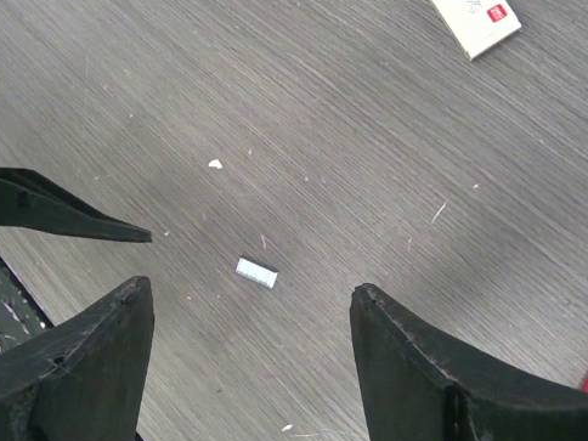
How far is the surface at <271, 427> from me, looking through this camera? About 34.8 cm.
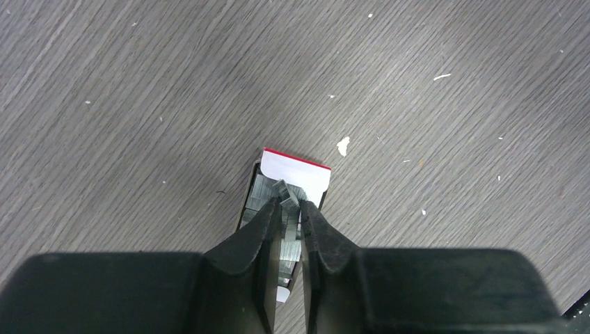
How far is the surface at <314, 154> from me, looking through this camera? About 16.3 cm.
